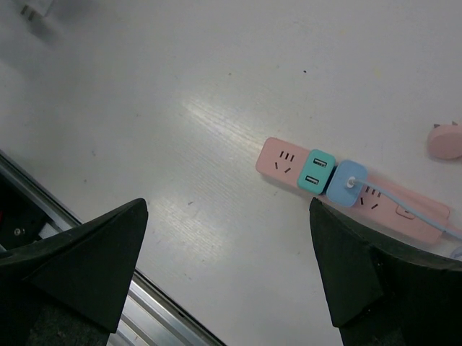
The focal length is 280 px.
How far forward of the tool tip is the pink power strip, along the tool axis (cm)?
13.4
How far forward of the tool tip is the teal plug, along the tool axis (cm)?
9.6
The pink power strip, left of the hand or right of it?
right
